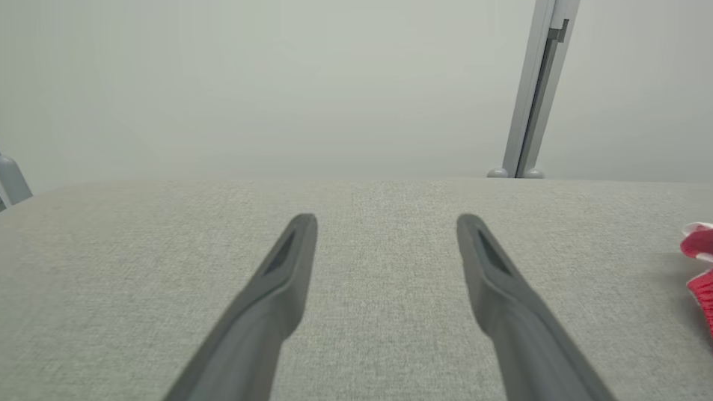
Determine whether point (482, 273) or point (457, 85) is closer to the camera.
point (482, 273)
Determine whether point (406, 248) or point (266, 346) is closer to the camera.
point (266, 346)
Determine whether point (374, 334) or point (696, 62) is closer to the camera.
point (374, 334)
